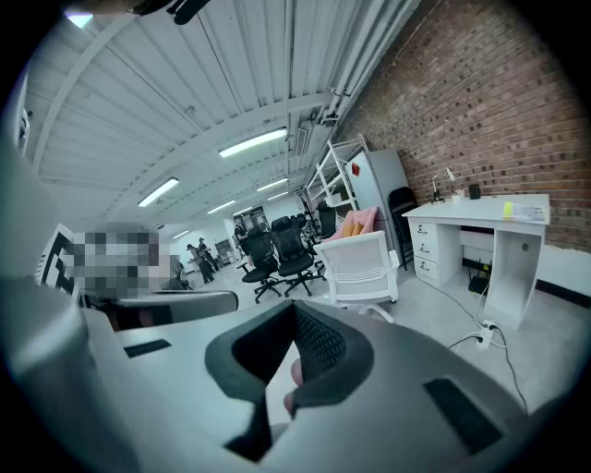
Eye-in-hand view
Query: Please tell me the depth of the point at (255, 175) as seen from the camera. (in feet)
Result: 14.2
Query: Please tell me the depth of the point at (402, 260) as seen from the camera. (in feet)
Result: 5.0
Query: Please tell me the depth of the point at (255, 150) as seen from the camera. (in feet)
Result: 9.8
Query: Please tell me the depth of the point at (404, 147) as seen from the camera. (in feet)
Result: 4.4
